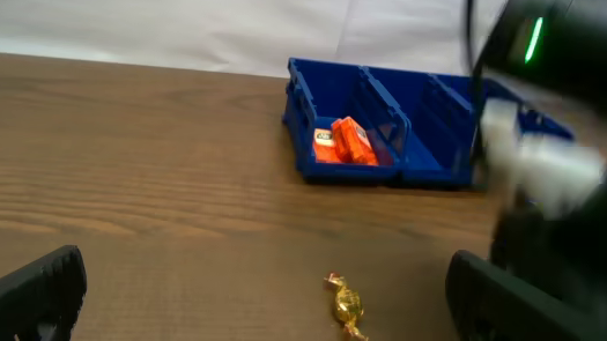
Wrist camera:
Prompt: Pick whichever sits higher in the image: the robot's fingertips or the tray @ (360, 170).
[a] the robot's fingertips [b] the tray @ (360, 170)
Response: [b]

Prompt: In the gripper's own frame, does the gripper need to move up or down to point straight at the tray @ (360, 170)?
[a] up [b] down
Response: [b]

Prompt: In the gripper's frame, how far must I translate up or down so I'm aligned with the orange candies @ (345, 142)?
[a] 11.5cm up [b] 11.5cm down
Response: [b]

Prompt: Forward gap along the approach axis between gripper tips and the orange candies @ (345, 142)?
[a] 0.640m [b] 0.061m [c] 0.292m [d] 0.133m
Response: [c]

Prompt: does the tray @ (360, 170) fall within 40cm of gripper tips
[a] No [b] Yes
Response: [b]

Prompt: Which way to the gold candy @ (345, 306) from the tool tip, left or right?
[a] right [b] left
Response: [a]

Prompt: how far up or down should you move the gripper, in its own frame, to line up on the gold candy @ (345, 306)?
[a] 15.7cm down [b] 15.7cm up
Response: [a]

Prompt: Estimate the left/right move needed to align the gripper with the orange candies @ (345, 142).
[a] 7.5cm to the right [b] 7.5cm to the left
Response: [a]

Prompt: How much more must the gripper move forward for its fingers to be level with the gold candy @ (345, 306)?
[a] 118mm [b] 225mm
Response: [a]

